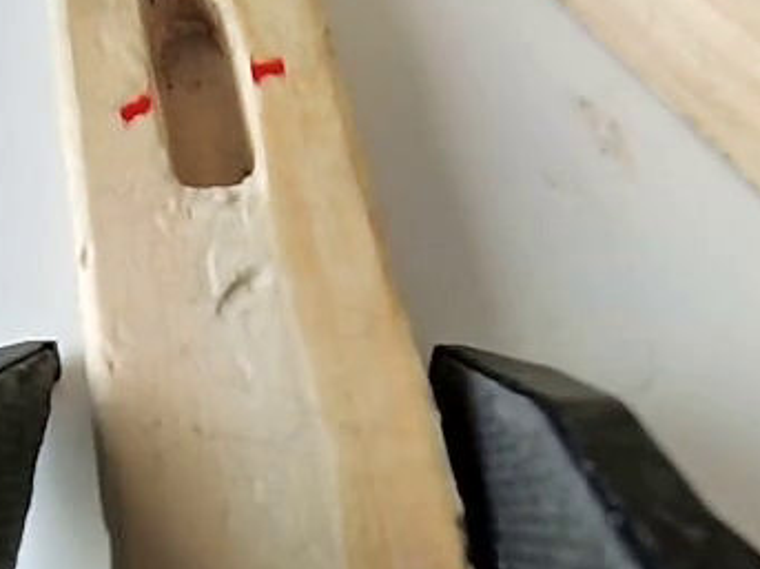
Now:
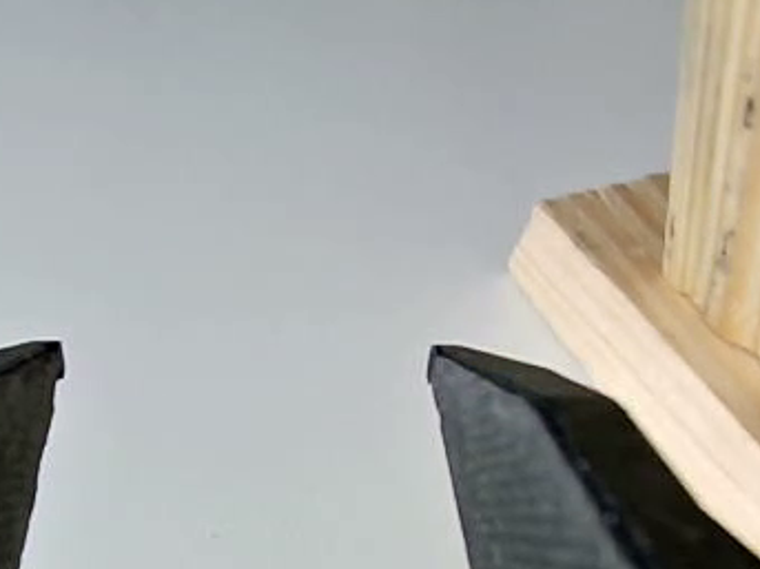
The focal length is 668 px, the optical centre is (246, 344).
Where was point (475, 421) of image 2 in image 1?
on the gripper
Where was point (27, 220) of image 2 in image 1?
out of view
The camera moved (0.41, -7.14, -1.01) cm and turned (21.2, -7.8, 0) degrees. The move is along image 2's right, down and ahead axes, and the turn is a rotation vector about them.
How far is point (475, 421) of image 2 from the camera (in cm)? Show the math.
In image 1: it moves with the camera, so can't triangulate
Estimated depth ≈ 8.3 cm
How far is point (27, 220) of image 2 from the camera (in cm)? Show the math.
In image 1: out of view, so can't triangulate
Estimated depth ≈ 24.9 cm
